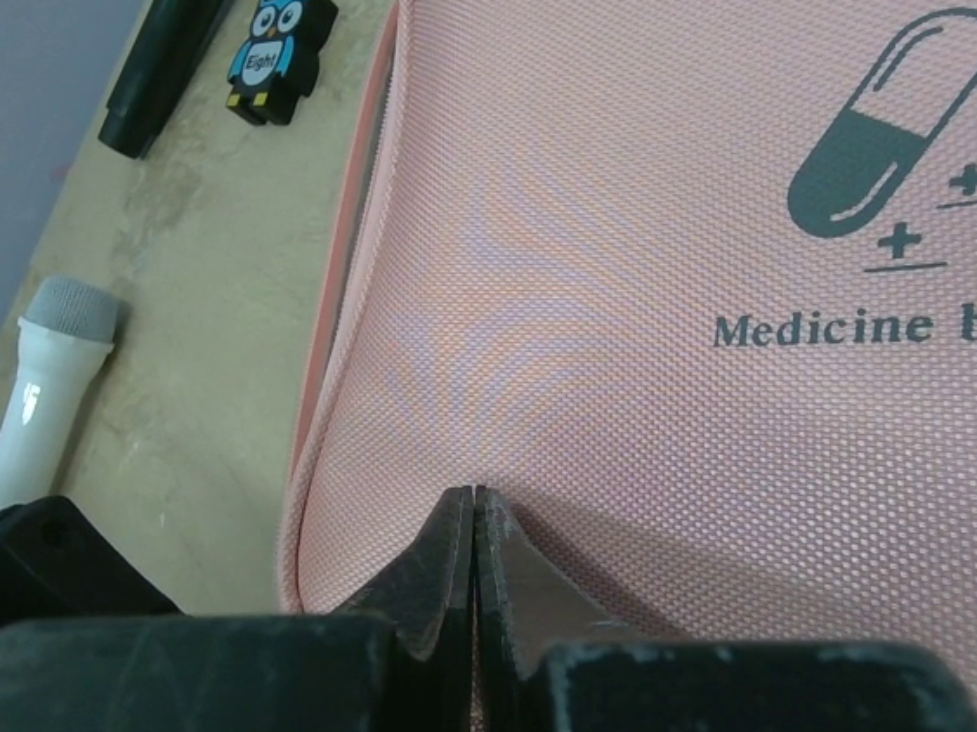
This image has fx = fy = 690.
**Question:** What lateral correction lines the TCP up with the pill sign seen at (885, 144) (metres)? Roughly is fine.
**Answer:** right: 0.07 metres

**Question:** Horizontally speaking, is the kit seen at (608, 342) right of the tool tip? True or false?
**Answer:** true

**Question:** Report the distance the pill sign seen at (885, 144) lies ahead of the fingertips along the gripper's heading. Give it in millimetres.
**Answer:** approximately 33 millimetres

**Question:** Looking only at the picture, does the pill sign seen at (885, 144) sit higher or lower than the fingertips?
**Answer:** higher

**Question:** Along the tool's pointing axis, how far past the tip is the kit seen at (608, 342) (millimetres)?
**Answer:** approximately 19 millimetres

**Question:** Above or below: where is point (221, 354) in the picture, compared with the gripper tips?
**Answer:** above

